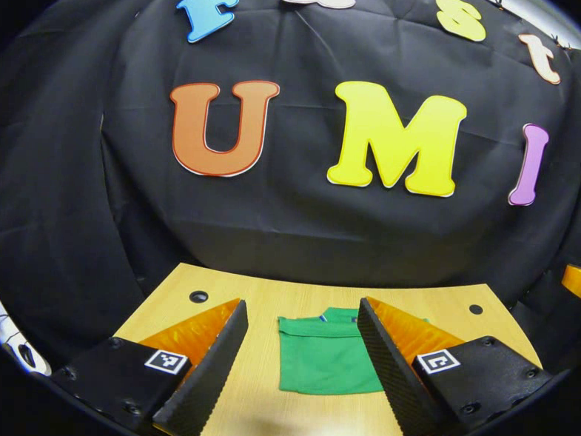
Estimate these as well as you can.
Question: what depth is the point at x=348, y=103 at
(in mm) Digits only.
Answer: 482

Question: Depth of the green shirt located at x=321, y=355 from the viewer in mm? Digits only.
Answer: 431

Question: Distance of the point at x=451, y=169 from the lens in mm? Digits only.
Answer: 492

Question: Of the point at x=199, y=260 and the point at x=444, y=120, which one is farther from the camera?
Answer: point at x=199, y=260

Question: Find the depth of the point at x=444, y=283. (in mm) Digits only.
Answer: 624

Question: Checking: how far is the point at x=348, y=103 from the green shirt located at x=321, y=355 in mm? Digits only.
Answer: 651

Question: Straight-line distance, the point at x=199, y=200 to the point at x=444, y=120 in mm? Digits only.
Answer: 687

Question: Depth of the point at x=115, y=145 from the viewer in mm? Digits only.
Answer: 569

